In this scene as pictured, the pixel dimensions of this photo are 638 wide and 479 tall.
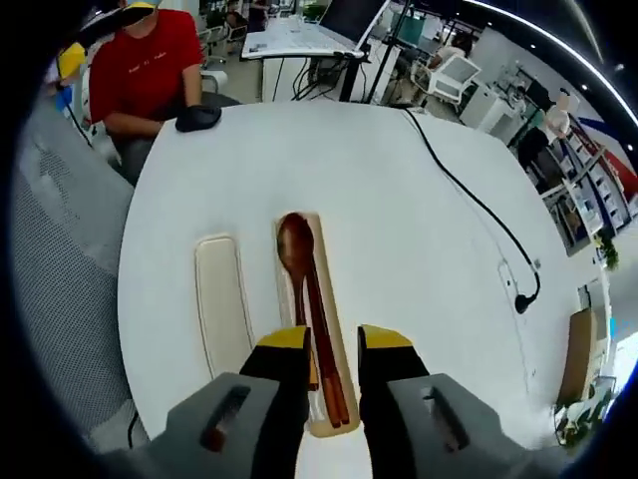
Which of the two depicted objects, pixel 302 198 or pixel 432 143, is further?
pixel 432 143

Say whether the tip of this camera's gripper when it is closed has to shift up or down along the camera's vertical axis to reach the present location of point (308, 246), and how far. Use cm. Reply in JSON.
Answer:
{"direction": "up", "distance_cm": 4.2}

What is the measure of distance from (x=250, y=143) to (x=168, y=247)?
207 mm

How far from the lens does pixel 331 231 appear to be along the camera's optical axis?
0.255m

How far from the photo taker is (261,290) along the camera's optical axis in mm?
206

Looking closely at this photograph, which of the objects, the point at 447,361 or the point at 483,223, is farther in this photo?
the point at 483,223

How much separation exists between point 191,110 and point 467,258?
1.803ft

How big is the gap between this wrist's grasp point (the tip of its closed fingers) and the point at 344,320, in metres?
0.087

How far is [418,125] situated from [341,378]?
51.4cm

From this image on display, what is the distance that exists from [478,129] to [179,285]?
4.003m

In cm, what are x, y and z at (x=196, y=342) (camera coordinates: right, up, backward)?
(-13.5, -11.1, -16.3)

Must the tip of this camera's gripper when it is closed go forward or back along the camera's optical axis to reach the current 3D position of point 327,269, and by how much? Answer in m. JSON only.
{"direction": "forward", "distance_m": 0.082}

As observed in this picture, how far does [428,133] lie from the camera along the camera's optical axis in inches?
17.42

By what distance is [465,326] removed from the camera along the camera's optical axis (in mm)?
222

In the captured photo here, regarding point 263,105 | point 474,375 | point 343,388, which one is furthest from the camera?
point 263,105

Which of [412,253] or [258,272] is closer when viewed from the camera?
[258,272]

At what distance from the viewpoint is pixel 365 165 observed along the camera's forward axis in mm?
325

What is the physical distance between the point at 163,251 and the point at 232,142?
0.207 metres

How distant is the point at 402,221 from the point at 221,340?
26.9 centimetres

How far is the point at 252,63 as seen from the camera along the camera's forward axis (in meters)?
2.349

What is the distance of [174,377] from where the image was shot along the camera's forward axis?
0.136 meters

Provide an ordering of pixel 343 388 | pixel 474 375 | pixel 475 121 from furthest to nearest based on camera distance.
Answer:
pixel 475 121 → pixel 474 375 → pixel 343 388

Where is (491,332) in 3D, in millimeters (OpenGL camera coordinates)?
(248, -151, -223)

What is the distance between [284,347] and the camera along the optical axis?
8.2 centimetres

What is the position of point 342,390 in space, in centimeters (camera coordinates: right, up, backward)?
(1.3, -15.0, -16.1)

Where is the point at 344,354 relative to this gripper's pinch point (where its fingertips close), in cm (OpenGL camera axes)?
(0.3, -5.6, -4.4)

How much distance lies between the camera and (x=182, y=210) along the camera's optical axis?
22.9 centimetres
